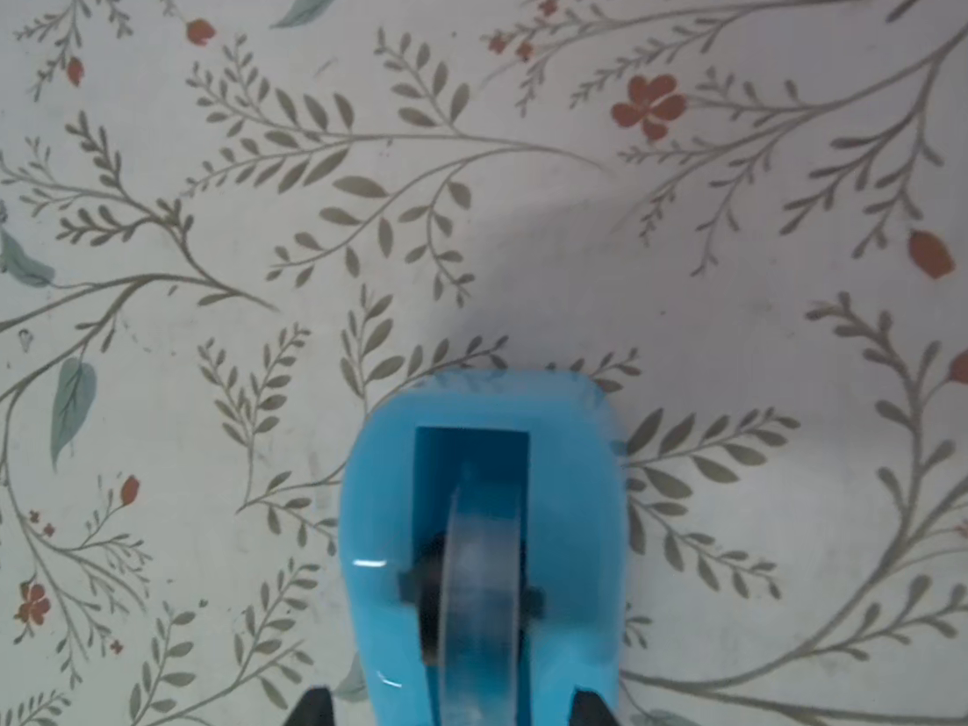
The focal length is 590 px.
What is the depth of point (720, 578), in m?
0.135
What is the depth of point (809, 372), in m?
0.129
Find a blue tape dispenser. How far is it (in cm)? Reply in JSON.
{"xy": [484, 499], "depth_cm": 10.8}
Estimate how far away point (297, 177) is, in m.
0.159
